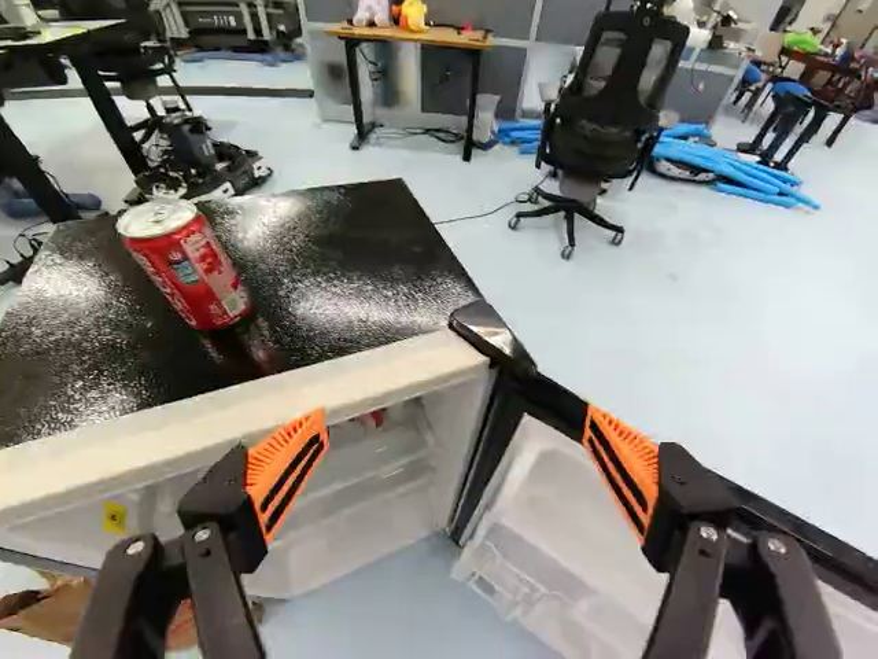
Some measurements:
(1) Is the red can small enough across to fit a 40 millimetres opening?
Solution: No.
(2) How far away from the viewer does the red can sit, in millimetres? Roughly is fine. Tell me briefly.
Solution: Around 240 millimetres.
